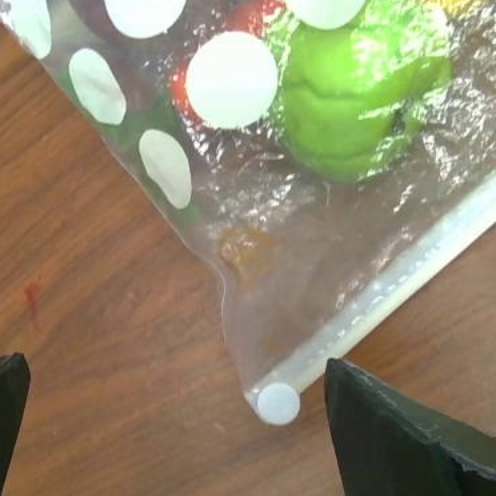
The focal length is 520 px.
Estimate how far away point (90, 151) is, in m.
0.279
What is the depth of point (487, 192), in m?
0.169
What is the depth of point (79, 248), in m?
0.279
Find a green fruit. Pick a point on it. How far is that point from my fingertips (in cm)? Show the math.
Where the fingertips would meet: at (174, 370), depth ~ 14.8 cm
Green fruit: at (362, 80), depth ~ 16.1 cm
Forward = object depth - fingertip depth = 16.1 - 14.8 = 1.3 cm
Right of the fingertips ~ 5.8 cm
Down from the fingertips ~ -8.8 cm
Total distance = sqrt(forward**2 + right**2 + down**2) = sqrt(1.3**2 + 5.8**2 + (-8.8)**2) = 10.6 cm
